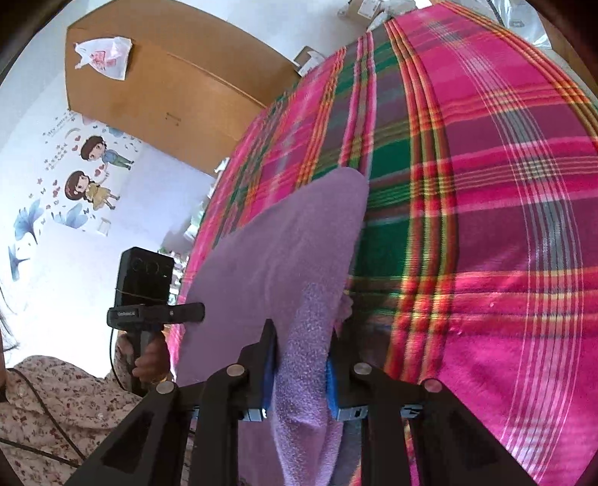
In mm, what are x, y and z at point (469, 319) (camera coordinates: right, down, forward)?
(78, 33, 81)

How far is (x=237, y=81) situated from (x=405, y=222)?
3.709 feet

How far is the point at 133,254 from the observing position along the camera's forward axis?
266 millimetres

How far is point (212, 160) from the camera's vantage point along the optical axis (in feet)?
4.692

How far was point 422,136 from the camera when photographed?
143 mm

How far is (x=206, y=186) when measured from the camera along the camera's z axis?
5.270 ft

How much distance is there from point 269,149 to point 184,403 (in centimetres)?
40.8

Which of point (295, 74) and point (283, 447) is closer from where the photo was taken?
point (283, 447)

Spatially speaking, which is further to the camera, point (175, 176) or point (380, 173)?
point (175, 176)

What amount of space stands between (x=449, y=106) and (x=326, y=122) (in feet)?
0.556

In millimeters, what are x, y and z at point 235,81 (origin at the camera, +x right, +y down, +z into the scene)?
(-295, -769, 883)

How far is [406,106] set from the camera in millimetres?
169

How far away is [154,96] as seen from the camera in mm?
895

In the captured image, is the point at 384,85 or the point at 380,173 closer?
the point at 380,173

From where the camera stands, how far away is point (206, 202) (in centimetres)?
101.0

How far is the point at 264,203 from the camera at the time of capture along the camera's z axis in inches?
12.08

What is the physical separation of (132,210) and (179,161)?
49.4 cm

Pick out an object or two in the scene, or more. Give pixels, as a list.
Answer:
- fleece (285,255)
